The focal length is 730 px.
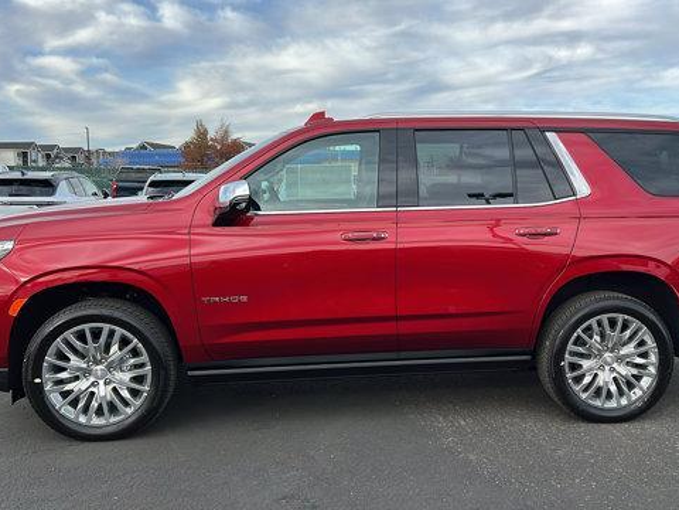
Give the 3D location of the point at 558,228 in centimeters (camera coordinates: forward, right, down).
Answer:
(430, 130, -16)

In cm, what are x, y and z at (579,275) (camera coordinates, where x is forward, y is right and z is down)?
(433, 144, 12)

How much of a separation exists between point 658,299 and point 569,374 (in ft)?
2.62

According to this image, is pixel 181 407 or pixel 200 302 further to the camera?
pixel 181 407

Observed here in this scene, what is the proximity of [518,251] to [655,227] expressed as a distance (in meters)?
0.88

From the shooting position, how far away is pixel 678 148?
459 cm

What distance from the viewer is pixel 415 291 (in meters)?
4.25

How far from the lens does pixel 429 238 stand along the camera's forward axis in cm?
422

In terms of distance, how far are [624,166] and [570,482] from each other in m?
2.00

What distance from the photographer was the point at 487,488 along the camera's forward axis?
3.56m

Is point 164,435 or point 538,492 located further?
point 164,435

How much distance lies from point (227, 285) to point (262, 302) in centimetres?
22

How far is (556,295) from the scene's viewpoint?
446 cm

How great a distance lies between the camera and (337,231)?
4.20 metres

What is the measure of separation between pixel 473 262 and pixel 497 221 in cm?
29

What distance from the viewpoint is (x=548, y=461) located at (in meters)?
3.87

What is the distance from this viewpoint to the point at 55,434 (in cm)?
445

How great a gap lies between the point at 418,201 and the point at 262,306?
3.58 ft

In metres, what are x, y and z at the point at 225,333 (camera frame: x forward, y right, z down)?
(4.23, -0.65, 0.45)

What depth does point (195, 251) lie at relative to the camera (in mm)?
4153

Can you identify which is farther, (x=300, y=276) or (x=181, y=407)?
(x=181, y=407)

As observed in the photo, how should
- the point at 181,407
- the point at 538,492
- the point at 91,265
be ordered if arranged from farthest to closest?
1. the point at 181,407
2. the point at 91,265
3. the point at 538,492

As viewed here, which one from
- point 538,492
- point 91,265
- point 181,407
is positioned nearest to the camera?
point 538,492
